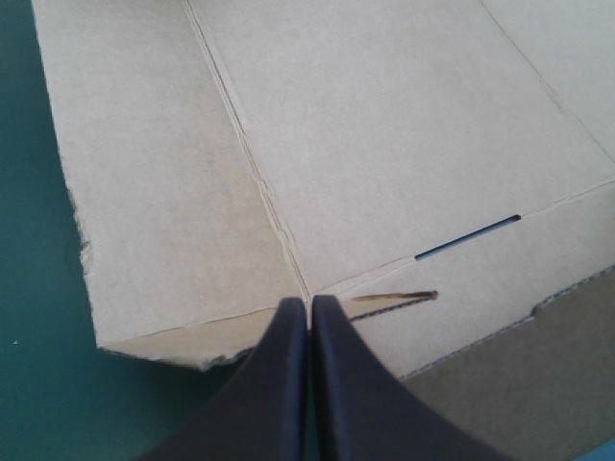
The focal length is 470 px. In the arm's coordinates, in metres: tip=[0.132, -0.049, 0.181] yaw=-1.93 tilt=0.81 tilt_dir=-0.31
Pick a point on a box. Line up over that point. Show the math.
Box: at (387, 154)
Going straight down, the gripper lands at: (322, 380)
Offset right in the image ≈ 0.044 m
Offset up in the image ≈ 0.124 m
Image right, in the arm's axes = (cos(yaw), sin(yaw)) = (cos(-1.93), sin(-1.93)) = (-0.352, -0.936)
Image up, in the arm's axes = (-sin(yaw), cos(yaw)) = (0.936, -0.352)
Move = offset right × image right + offset up × image up = 0.044 × (-0.352, -0.936) + 0.124 × (0.936, -0.352) = (0.101, -0.085) m
Target = tip + move = (0.132, -0.049) + (0.101, -0.085) = (0.233, -0.134) m
Distance to move = √(0.101² + (-0.085)²) = 0.132 m
Lined up before moving (within 0.02 m)? 0.132 ≥ 0.02, so no
